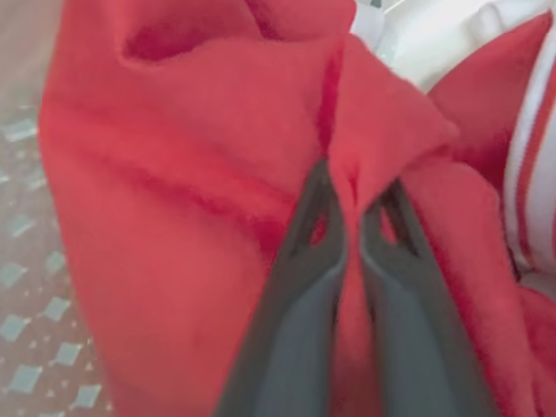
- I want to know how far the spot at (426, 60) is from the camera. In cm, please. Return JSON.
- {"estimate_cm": 19.5}
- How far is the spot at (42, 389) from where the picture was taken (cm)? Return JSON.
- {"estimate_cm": 14.8}
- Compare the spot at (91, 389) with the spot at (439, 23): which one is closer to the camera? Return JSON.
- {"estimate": "spot at (91, 389)"}
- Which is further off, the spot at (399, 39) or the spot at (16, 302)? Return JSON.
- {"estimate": "spot at (399, 39)"}
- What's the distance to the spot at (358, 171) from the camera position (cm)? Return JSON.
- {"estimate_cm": 9.2}
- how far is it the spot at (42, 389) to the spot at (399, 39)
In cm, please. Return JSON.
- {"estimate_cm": 15.3}
